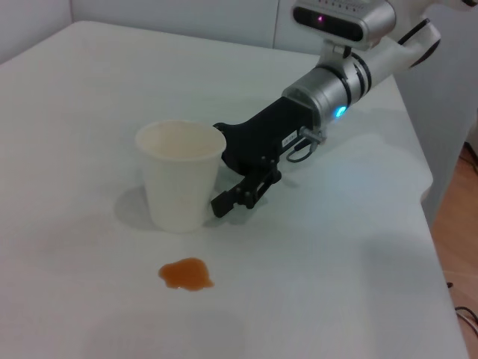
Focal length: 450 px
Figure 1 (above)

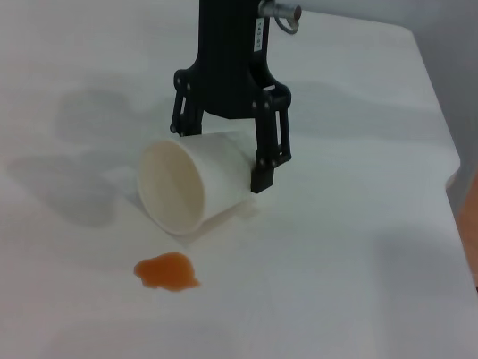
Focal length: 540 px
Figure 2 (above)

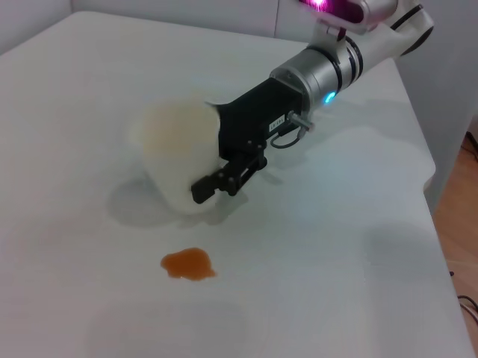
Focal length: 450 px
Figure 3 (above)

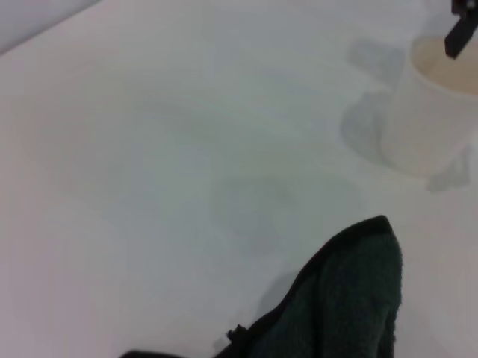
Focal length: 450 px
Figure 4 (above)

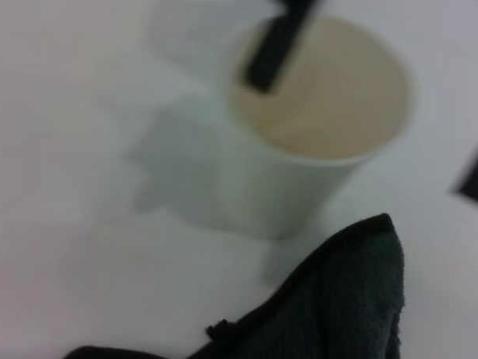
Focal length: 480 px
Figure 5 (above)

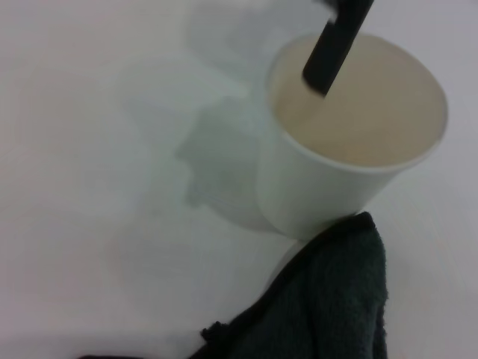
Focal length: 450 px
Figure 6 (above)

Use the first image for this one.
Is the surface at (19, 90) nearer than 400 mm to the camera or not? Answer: Nope
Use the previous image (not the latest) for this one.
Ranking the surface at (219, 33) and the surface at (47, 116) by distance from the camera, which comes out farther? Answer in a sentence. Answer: The surface at (219, 33) is the more distant one.
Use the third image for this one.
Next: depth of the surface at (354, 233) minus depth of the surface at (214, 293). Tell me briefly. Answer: Roughly 73 mm.
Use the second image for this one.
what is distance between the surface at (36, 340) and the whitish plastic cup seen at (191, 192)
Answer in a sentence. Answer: It's about 135 mm.
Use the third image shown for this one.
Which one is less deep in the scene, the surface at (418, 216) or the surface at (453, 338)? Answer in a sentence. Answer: The surface at (453, 338) is nearer.
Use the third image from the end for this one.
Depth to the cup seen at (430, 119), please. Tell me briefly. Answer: 290 mm, roughly.
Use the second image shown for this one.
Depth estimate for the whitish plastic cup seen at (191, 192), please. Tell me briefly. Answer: Depth: 380 mm.
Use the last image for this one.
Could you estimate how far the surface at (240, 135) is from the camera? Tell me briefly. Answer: Maybe 258 mm.
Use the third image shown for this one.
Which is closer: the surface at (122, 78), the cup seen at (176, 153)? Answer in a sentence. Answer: The nearer one is the cup seen at (176, 153).
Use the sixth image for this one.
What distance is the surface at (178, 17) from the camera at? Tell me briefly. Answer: Somewhere near 298 mm.
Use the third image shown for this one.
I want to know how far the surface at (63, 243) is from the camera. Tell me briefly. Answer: Estimated at 364 mm.
